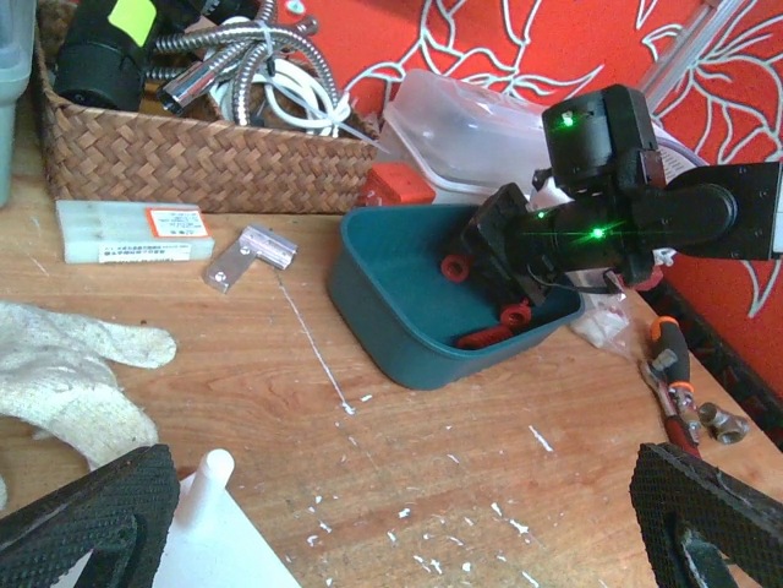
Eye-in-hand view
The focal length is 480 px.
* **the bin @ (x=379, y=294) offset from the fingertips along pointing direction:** 23.3 cm
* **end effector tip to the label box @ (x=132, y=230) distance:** 32.1 cm
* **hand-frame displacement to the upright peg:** 7.7 cm to the left, 7.6 cm down and 7.3 cm forward
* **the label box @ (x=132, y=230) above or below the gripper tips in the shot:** above
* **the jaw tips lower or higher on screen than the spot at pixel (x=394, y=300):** lower
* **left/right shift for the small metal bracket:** 12.7 cm to the left
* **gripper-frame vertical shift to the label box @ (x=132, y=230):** 3.0 cm down
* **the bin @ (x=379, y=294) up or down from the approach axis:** down
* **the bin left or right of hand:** left
